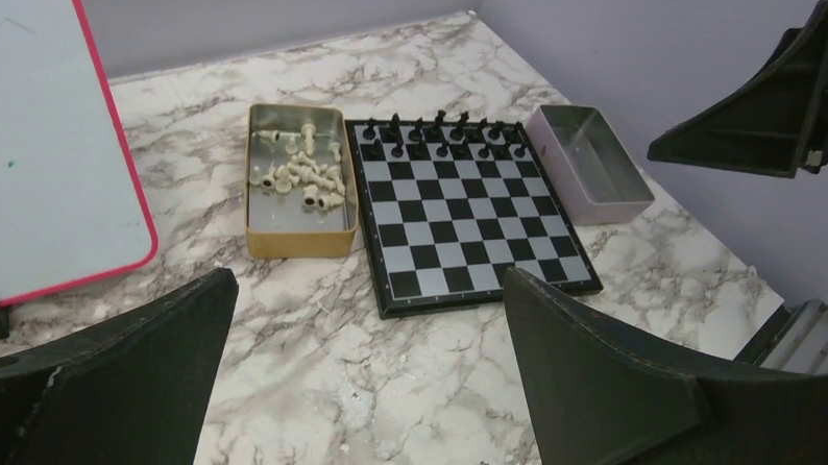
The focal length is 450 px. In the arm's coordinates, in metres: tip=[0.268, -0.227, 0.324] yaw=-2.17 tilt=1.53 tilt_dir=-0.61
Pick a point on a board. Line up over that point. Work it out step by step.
Board: pixel (464, 217)
Going straight down, the gripper lands at: (298, 456)
Error right in the picture ≈ 0.172 m
Error up in the picture ≈ 0.270 m
Picture right, in the arm's axes = (cos(yaw), sin(yaw)) = (cos(-2.17), sin(-2.17)) = (-0.564, -0.826)
Picture up, in the arm's axes = (-sin(yaw), cos(yaw)) = (0.826, -0.564)
Move = error right × picture right + error up × picture up = 0.172 × (-0.564, -0.826) + 0.270 × (0.826, -0.564) = (0.126, -0.294) m
Goal = tip + move = (0.268, -0.227) + (0.126, -0.294) = (0.394, -0.521) m
Distance to move = √(0.126² + (-0.294)²) = 0.320 m
Lined up before moving (within 0.02 m)? 0.320 ≥ 0.02, so no
